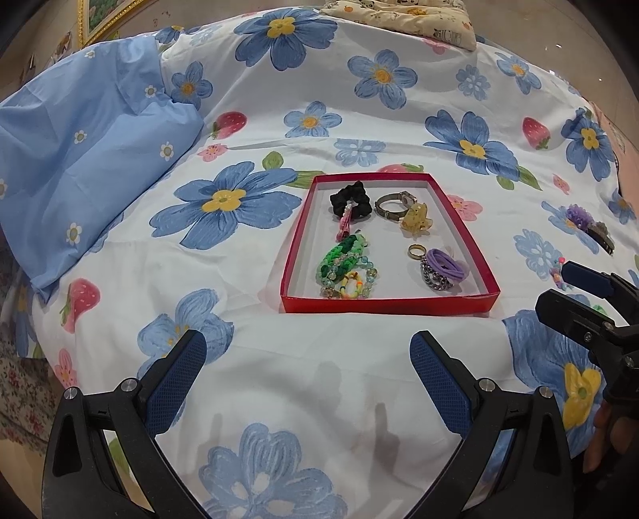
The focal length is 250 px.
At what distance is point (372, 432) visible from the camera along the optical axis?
123 mm

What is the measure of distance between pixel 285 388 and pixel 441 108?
0.687 metres

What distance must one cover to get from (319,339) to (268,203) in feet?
0.893

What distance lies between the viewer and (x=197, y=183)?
46.9 cm

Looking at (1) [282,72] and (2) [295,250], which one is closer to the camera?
(2) [295,250]

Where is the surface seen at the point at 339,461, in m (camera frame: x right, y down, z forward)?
(0.019, 0.121, 0.113)

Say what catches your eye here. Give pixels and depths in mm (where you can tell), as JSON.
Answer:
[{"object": "light blue pillow", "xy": [80, 159]}, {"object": "gold ring", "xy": [416, 251]}, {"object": "purple hair clip", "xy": [587, 223]}, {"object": "green braided bracelet", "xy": [339, 257]}, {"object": "black scrunchie", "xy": [350, 201]}, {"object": "watch", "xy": [393, 207], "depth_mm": 355}]

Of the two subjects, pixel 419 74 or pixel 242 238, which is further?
pixel 419 74

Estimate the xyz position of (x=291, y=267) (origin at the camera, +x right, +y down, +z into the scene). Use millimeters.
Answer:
(-17, 5, 257)

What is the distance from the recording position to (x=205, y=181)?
0.471 meters

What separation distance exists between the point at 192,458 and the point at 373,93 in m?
0.709

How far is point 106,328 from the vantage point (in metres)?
0.218

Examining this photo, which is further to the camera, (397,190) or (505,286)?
(397,190)

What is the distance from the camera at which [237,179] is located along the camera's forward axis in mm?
460

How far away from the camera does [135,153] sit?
436 mm

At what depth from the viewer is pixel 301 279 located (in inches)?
10.27

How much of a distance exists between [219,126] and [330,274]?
610mm

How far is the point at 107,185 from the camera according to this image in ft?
1.254
